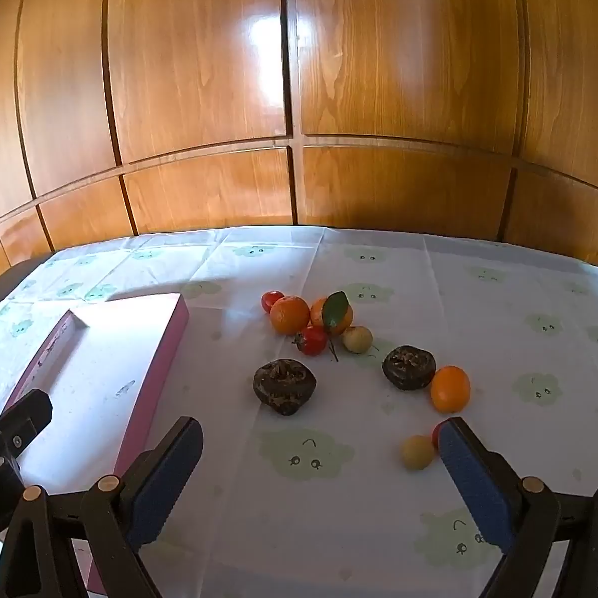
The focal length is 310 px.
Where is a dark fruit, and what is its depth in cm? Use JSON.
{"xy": [283, 383], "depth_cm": 23.1}
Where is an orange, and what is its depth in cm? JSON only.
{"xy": [450, 388], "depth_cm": 22.3}
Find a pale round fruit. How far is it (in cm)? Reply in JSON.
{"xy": [417, 451], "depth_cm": 19.1}
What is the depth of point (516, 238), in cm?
48.1
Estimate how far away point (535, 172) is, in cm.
39.4
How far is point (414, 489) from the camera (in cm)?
18.5
